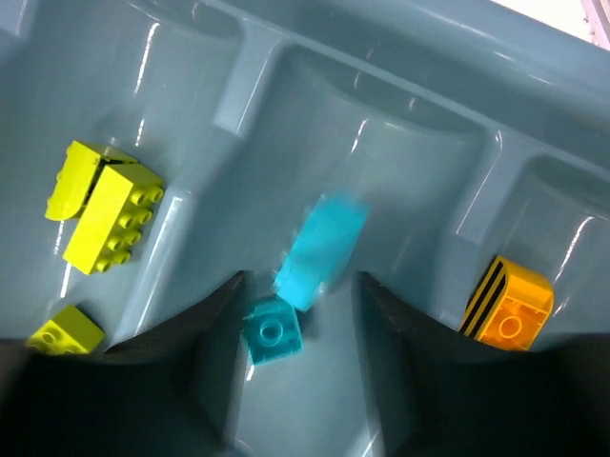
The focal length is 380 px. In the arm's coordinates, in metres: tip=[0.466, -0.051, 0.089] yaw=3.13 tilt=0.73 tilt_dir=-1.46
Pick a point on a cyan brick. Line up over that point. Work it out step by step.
Cyan brick: at (319, 249)
Where the gripper would land: (311, 258)
Gap right in the image: about 0.005 m
Gap up in the image: about 0.004 m
Image right, in the arm's axes = (cos(yaw), sin(yaw)) = (cos(3.13), sin(3.13)) = (-1.000, 0.012)
Image up, in the arm's axes = (-sin(yaw), cos(yaw)) = (-0.012, -1.000)
Move = gap right * image right + gap up * image up = 0.005 * (-1.000, 0.012) + 0.004 * (-0.012, -1.000) = (-0.005, -0.004) m
Goal = tip + move = (0.466, -0.051) + (-0.005, -0.004) = (0.461, -0.055) m
Length of the move = sqrt((-0.005)^2 + (-0.004)^2) = 0.006 m
Lined up before moving (within 0.02 m)? 0.006 < 0.02, so yes
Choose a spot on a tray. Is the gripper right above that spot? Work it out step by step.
Tray: at (400, 114)
Where the gripper would land: (311, 258)
Gap right in the image: about 0.045 m
Gap up in the image: about 0.072 m
Image right, in the arm's axes = (cos(yaw), sin(yaw)) = (cos(3.13), sin(3.13)) = (-1.000, 0.012)
Image up, in the arm's axes = (-sin(yaw), cos(yaw)) = (-0.012, -1.000)
Move = gap right * image right + gap up * image up = 0.045 * (-1.000, 0.012) + 0.072 * (-0.012, -1.000) = (-0.046, -0.071) m
Goal = tip + move = (0.466, -0.051) + (-0.046, -0.071) = (0.420, -0.122) m
Length of the move = sqrt((-0.046)^2 + (-0.071)^2) = 0.085 m
Lined up (within 0.02 m)? 0.085 >= 0.02, so no
